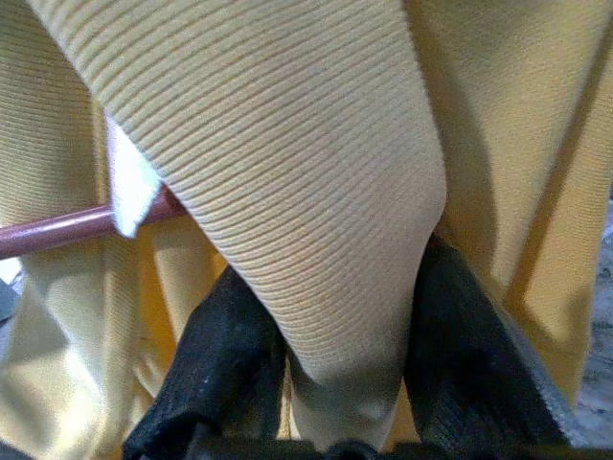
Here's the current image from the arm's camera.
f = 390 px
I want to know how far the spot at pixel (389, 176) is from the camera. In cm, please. Roughly 6.2 cm from the viewpoint.
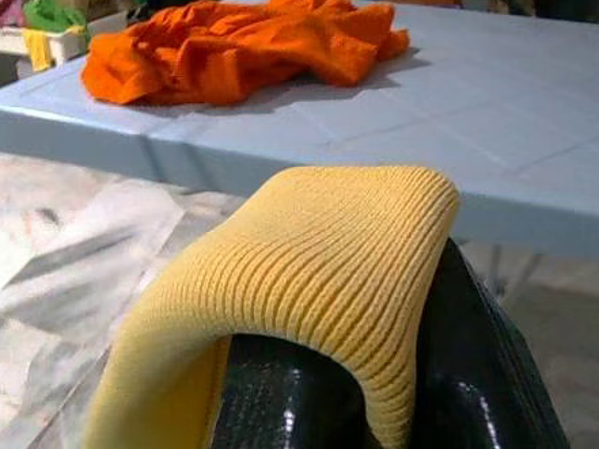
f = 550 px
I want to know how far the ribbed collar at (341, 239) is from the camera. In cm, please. Roughly 6.7 cm from the viewpoint.
